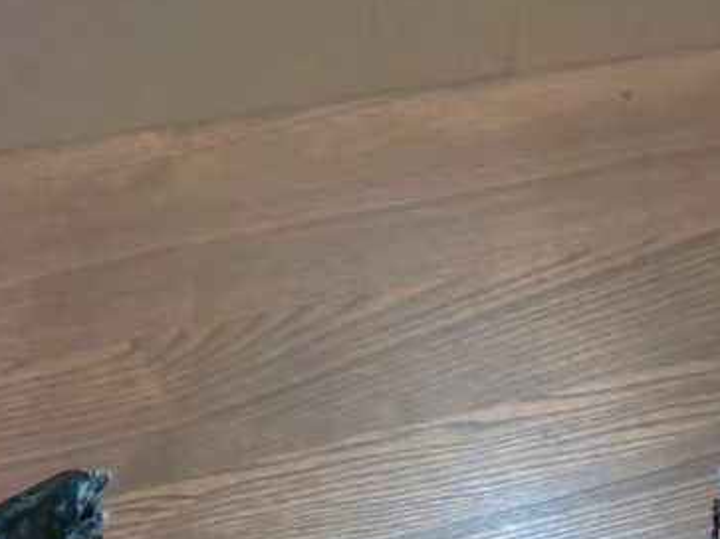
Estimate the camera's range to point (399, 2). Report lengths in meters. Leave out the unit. 0.617
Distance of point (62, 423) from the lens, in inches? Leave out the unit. 18.4
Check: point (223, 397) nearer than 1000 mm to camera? yes
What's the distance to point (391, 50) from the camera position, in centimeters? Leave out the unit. 65.3
